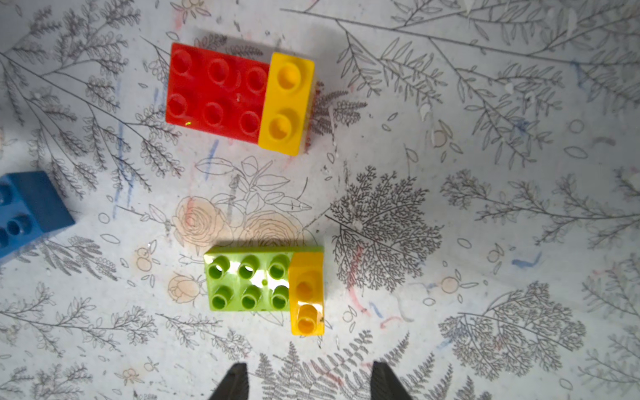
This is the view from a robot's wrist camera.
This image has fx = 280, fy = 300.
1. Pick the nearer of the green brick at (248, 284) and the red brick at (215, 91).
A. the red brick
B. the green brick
A
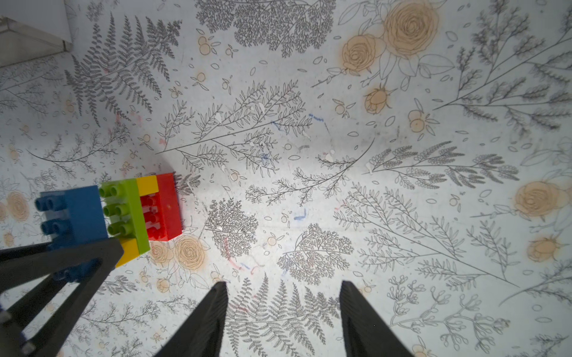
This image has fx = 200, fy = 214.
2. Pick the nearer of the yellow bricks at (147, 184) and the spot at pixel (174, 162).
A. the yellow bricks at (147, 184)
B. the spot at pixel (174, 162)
A
